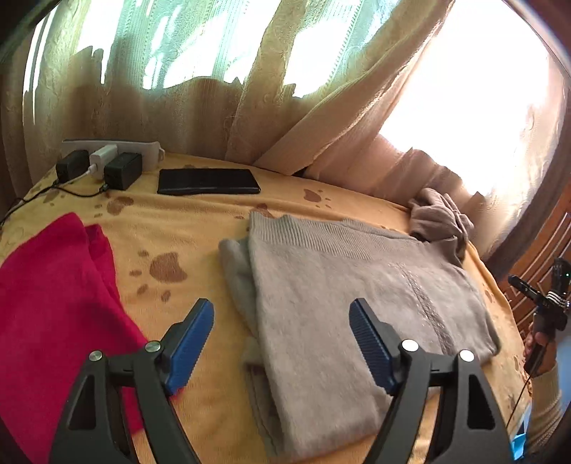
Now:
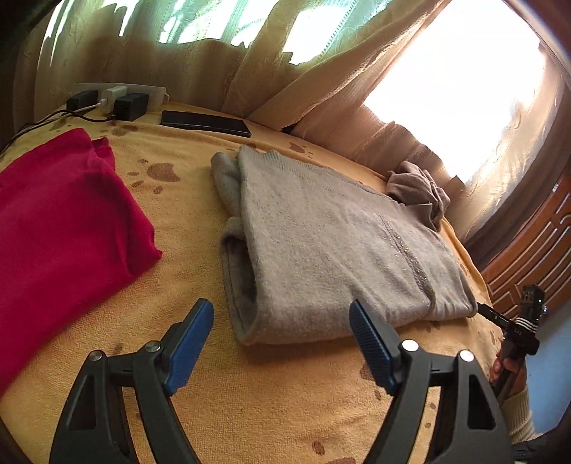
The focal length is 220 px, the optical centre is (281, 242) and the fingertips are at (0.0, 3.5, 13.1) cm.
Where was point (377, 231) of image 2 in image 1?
[404, 300]
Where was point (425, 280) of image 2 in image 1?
[451, 345]
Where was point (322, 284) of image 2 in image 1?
[347, 402]
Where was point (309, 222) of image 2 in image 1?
[334, 322]
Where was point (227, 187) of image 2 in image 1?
[241, 296]
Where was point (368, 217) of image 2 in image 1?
[394, 283]
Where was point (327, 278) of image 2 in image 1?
[352, 395]
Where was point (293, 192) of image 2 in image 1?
[314, 279]
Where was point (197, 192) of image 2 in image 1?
[208, 293]
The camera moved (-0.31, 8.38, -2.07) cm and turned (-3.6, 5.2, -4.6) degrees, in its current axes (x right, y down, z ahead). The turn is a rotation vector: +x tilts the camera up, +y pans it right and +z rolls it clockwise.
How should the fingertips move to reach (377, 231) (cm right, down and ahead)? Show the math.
Match in image 1: (404, 300)
Lens distortion: too large to triangulate
Depth ≈ 28.7 cm
Right of the camera ≈ 13.4 cm
Down from the camera ≈ -1.5 cm
From the fingertips = (right, down, depth) - fingertips = (13.4, -1.5, 28.7) - (0.0, 3.5, 13.1) = (13.4, -5.0, 15.6) cm
If I closed now, would that point be between the fingertips? no
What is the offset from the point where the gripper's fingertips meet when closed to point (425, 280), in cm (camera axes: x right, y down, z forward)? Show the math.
Match in image 1: (451, 345)
Lens distortion: too large to triangulate
Depth ≈ 24.6 cm
Right of the camera ≈ 19.3 cm
Down from the camera ≈ 5.1 cm
From the fingertips = (right, down, depth) - fingertips = (19.3, 5.1, 24.6) - (0.0, 3.5, 13.1) = (19.3, 1.6, 11.5) cm
If I closed now, would that point be between the fingertips? no
